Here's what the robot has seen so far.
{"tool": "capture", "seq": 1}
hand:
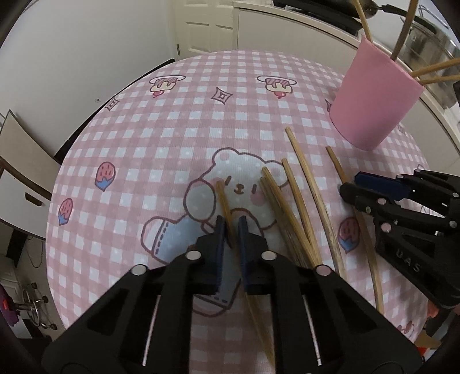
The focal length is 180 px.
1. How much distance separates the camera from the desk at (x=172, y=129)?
Estimated at 16.4 cm.
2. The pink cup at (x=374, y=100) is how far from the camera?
Depth: 11.2 cm.
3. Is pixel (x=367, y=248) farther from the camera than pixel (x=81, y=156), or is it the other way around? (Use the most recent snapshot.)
Looks like pixel (x=81, y=156).
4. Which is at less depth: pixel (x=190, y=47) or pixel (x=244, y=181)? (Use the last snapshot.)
Pixel (x=244, y=181) is nearer.
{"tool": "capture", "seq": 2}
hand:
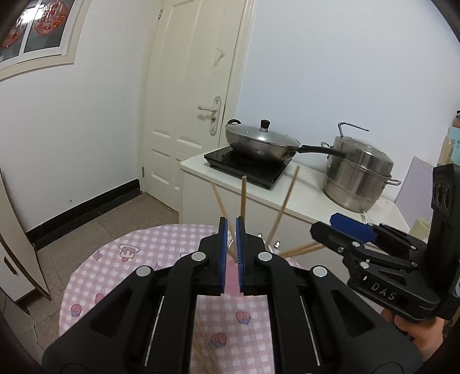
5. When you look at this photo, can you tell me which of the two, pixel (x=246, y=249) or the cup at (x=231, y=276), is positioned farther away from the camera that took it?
Looks like the cup at (x=231, y=276).
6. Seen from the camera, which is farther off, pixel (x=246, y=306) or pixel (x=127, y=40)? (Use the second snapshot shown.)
Pixel (x=127, y=40).
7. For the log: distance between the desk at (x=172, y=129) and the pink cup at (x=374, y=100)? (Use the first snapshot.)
approx 19.6 cm
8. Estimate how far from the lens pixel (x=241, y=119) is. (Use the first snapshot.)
Around 17.1 cm.
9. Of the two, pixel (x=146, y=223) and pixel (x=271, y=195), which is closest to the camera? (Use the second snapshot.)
Pixel (x=271, y=195), I think.
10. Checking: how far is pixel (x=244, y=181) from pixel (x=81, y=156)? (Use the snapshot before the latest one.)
It's about 18.5 cm.
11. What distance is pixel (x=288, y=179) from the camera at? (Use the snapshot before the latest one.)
I'd say 14.1 cm.
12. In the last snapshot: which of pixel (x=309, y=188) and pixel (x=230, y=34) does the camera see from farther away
Pixel (x=230, y=34) is the more distant one.
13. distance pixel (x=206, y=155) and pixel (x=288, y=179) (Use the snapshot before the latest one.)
7.2 cm or so.
